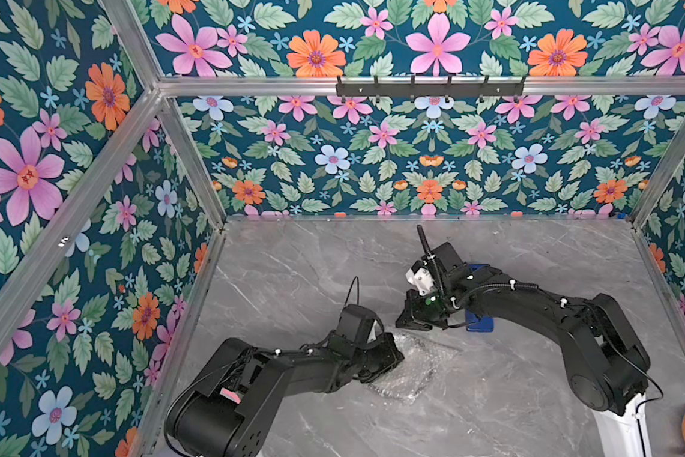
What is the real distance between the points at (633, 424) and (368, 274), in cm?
68.1
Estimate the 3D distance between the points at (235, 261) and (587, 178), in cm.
94.7
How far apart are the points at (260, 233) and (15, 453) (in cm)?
68.1
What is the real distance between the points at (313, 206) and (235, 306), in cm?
35.2
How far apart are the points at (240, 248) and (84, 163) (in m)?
0.43
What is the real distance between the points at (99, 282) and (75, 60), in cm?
38.8
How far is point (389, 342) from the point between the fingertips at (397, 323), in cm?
9.2
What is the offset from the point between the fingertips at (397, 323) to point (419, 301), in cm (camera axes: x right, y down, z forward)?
4.6, -5.5, -7.3
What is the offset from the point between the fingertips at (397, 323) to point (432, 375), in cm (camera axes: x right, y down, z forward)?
7.5, 10.3, -2.6
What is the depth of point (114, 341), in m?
0.85
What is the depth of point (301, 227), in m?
1.21
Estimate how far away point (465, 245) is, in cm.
116.9
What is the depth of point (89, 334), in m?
0.79
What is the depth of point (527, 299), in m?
0.65
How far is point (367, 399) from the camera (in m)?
0.90
